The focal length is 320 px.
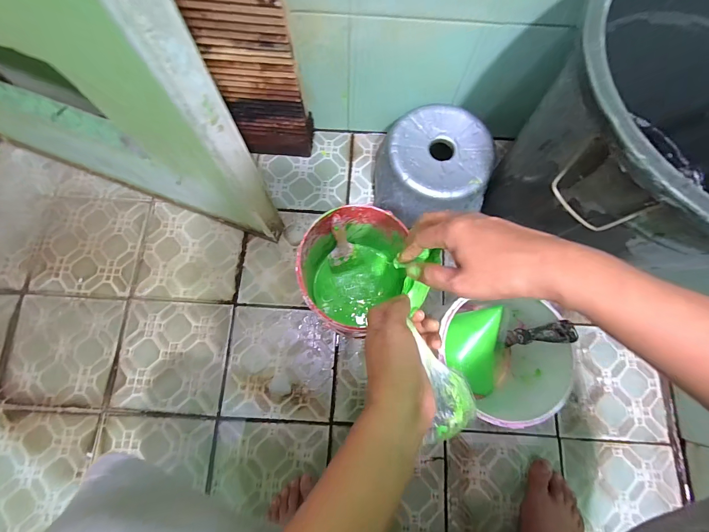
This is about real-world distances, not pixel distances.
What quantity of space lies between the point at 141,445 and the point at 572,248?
0.719 m

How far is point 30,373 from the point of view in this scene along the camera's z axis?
593mm

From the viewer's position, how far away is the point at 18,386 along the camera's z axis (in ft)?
1.930

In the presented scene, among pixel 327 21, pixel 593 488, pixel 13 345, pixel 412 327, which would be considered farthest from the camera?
pixel 13 345

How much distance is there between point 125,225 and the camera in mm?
660

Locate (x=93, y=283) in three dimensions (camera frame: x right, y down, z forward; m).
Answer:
(-0.515, 0.034, 0.631)

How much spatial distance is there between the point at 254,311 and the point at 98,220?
0.391m

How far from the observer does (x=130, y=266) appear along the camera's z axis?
2.107ft

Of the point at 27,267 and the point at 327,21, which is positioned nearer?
the point at 327,21

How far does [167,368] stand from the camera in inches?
23.36

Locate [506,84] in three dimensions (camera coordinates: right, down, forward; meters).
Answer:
(0.278, -0.333, 0.585)

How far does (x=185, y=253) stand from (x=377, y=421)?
1.830ft

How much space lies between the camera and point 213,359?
0.597 meters

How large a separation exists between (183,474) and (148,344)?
0.779 ft

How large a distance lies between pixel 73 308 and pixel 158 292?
6.34 inches

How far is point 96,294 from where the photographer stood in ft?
2.057

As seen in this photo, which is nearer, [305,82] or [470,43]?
[470,43]

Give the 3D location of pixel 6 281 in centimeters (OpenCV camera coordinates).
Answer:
(-68.8, 3.1, 63.2)

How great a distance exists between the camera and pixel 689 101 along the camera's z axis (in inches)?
20.23

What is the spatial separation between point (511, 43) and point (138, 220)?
75.8 centimetres

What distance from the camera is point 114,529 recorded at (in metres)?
0.235

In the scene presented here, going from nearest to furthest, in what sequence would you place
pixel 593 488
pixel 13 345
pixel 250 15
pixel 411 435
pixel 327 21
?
pixel 411 435 → pixel 250 15 → pixel 327 21 → pixel 593 488 → pixel 13 345

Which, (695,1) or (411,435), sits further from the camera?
(695,1)
